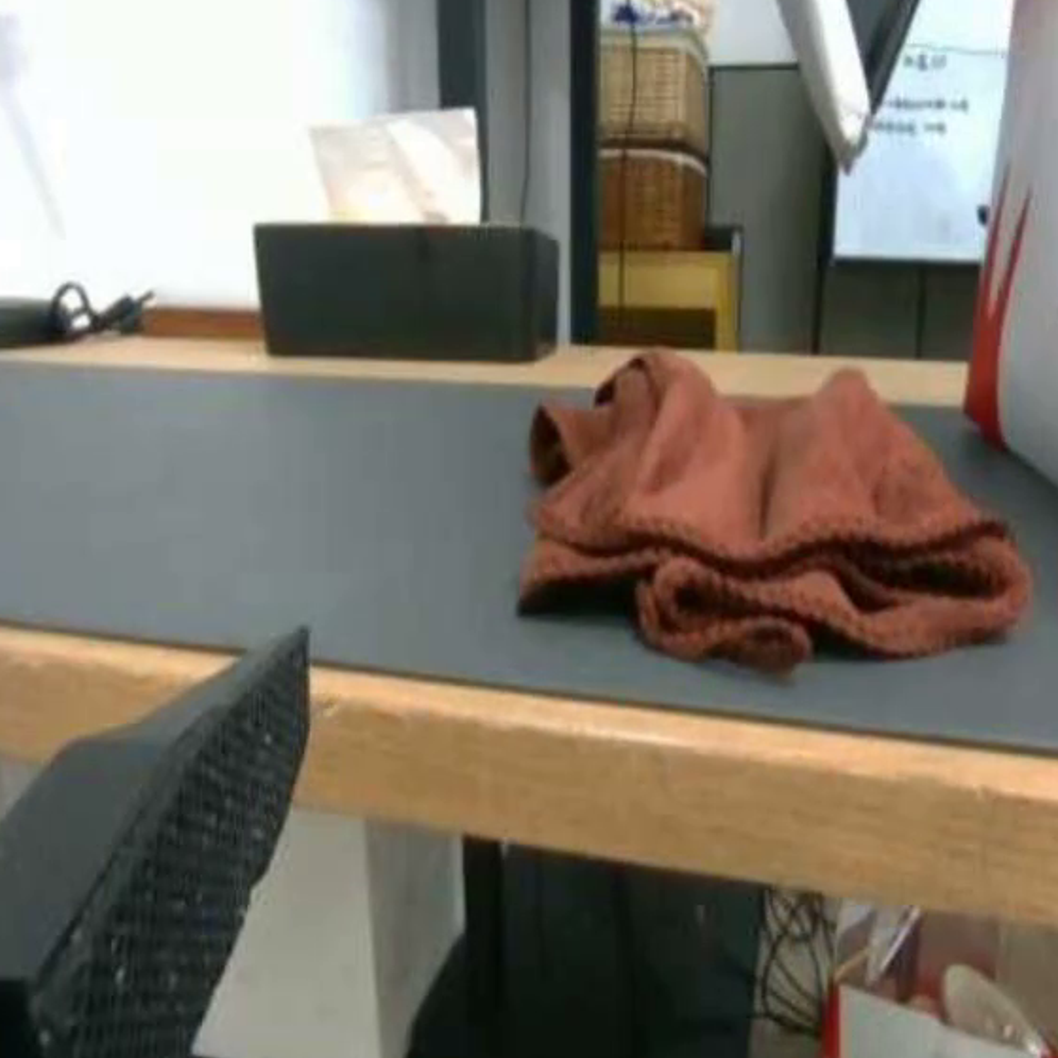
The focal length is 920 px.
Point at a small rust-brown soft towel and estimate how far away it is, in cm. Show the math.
Position in the image: (771, 529)
Edge pixels: (544, 493), (1010, 540)
Size in the image = sqrt((1010 - 544)^2 + (540 - 493)^2) = 468 px
Real size: about 12.2 cm
Distance from the camera = focal length * real size / size in the image = 920 * 12.2 / 468 = 24.0 cm
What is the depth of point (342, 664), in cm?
20.5
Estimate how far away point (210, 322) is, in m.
0.90
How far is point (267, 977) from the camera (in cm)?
113.5
